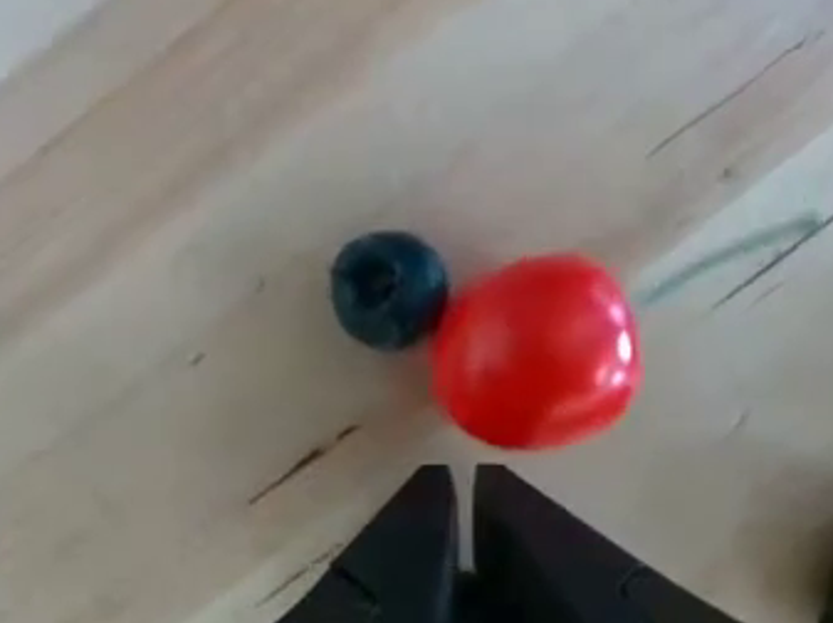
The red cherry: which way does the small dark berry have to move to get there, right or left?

right

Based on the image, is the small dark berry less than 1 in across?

yes

